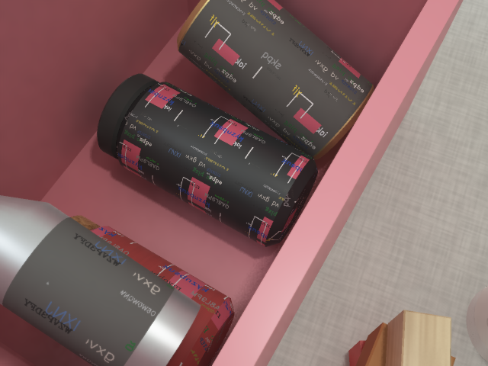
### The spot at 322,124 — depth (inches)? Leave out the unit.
14.5

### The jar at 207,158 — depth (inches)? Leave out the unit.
13.8

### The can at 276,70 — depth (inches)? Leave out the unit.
14.3

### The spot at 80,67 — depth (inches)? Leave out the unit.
14.5

